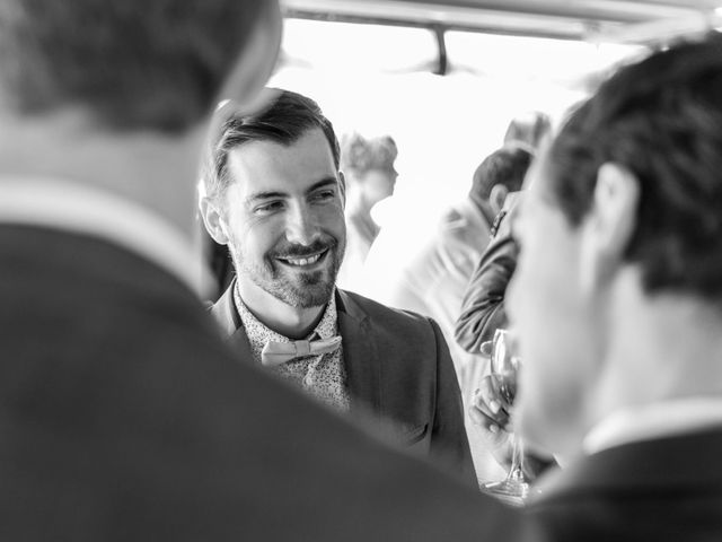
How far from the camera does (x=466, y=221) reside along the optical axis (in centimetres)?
364

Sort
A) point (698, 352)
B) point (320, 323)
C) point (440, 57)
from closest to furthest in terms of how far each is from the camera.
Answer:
point (698, 352) < point (320, 323) < point (440, 57)

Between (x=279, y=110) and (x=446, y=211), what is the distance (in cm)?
187

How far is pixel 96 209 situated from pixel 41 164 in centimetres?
4

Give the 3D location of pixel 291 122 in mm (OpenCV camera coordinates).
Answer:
(-124, -264, 1926)

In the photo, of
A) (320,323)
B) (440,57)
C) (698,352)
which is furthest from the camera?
(440,57)

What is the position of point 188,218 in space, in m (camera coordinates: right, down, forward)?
(-0.08, -0.02, 0.50)

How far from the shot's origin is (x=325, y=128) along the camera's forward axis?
1.96 meters

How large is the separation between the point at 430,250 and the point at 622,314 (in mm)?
2957

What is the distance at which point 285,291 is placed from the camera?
1872 mm

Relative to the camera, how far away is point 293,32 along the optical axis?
255 inches

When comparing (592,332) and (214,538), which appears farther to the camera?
(592,332)

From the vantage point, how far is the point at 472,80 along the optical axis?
7.53m

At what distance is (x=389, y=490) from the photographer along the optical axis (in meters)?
0.46

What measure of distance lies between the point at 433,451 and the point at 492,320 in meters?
0.78

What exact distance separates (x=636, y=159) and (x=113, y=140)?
1.28ft

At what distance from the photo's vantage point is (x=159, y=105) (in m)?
0.50

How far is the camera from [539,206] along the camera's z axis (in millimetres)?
801

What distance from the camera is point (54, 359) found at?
415 mm

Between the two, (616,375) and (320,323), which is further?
(320,323)

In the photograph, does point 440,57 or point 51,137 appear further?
point 440,57

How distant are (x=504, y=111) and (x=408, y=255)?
4110mm

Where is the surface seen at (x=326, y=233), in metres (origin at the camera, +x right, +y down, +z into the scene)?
(-0.06, -0.07, 1.91)
